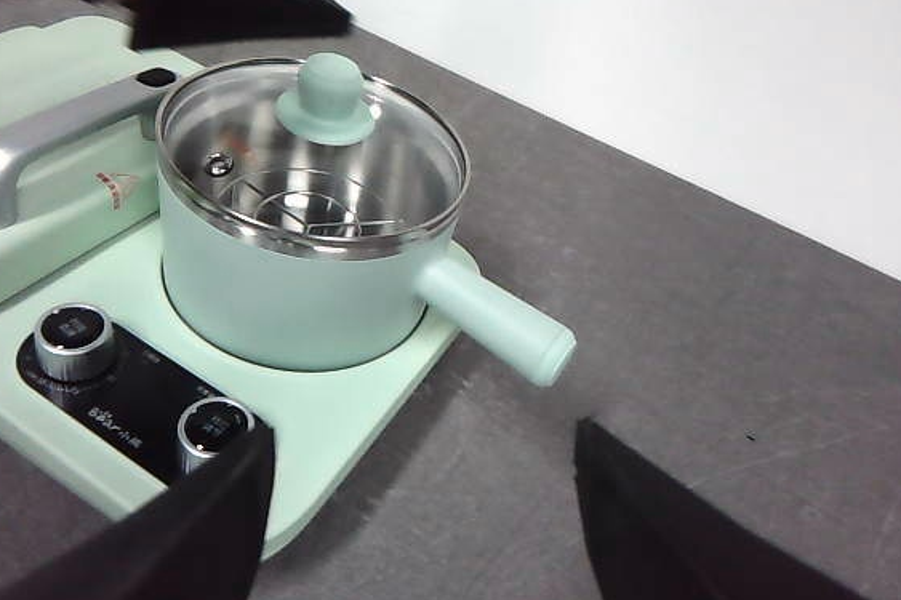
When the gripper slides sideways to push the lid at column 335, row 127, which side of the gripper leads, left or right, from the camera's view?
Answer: Left
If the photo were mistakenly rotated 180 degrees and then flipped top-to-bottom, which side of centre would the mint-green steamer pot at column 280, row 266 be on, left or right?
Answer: Right
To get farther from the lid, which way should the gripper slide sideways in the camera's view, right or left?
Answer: Right
